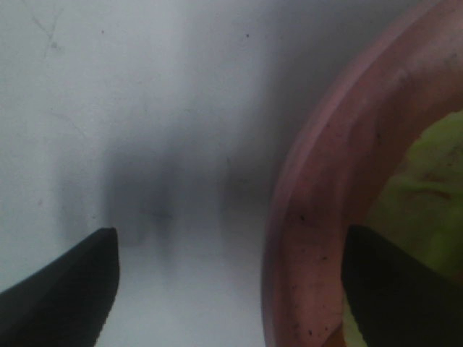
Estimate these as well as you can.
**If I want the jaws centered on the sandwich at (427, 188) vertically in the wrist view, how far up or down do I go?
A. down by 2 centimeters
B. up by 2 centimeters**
B

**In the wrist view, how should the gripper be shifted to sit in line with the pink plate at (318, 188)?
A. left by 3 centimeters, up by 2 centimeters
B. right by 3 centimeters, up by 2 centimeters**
B

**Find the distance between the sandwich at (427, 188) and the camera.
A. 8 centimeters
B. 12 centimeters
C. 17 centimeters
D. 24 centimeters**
B

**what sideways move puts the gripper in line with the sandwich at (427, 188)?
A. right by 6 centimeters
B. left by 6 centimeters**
A

